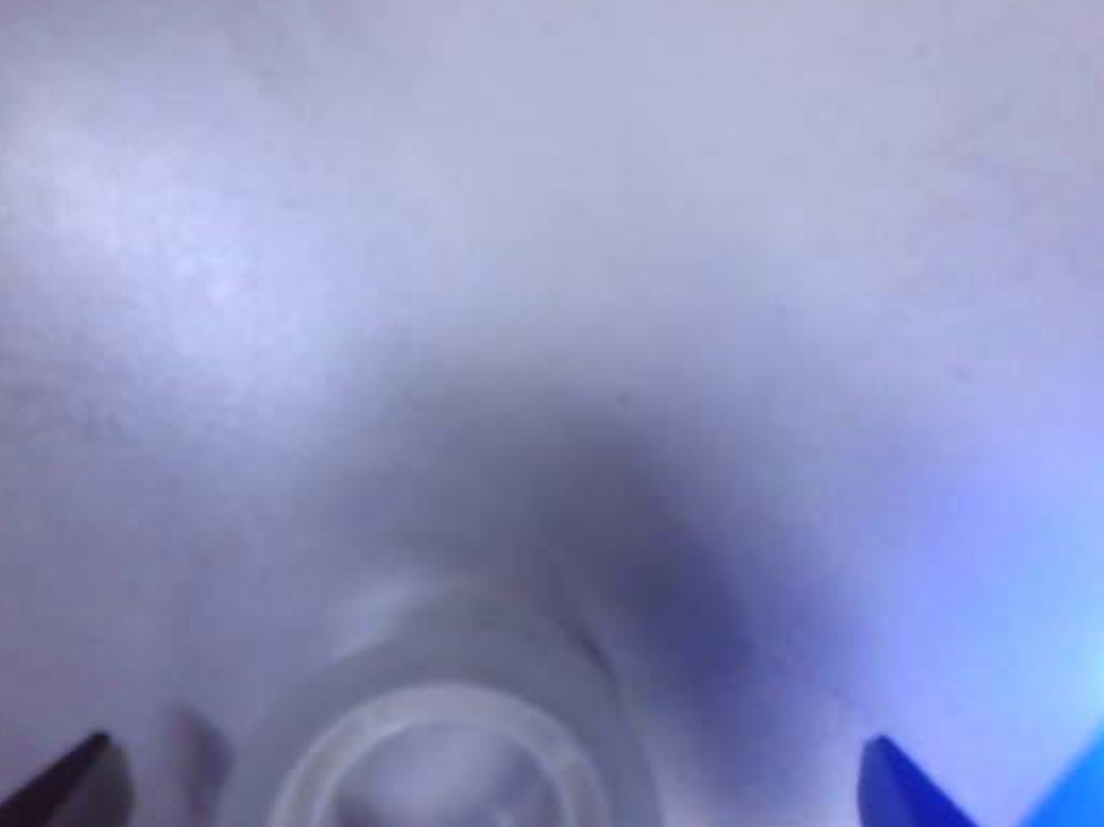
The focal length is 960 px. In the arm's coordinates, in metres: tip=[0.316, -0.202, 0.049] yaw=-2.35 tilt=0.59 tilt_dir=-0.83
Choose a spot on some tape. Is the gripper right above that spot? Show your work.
Tape: pixel (442, 781)
Spot straight below the gripper: (500, 688)
Gap right in the image ≈ -0.007 m
Gap up in the image ≈ -0.011 m
Image right, in the arm's axes = (cos(yaw), sin(yaw)) = (cos(-2.35), sin(-2.35)) = (-0.703, -0.711)
Image up, in the arm's axes = (-sin(yaw), cos(yaw)) = (0.711, -0.703)
Move = gap right × image right + gap up × image up = -0.007 × (-0.703, -0.711) + (-0.011) × (0.711, -0.703) = (-0.003, 0.013) m
Goal = tip + move = (0.316, -0.202) + (-0.003, 0.013) = (0.313, -0.189) m
Distance to move = √((-0.003)² + 0.013²) = 0.013 m
Lined up (within 0.02 m)? 0.013 < 0.02, so yes
